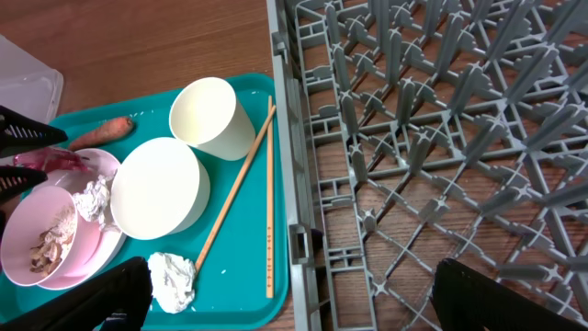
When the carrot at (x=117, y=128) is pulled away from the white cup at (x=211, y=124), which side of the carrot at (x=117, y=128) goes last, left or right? right
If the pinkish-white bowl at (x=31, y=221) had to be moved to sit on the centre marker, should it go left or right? right
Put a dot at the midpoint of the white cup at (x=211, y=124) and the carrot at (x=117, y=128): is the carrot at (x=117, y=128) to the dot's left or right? left
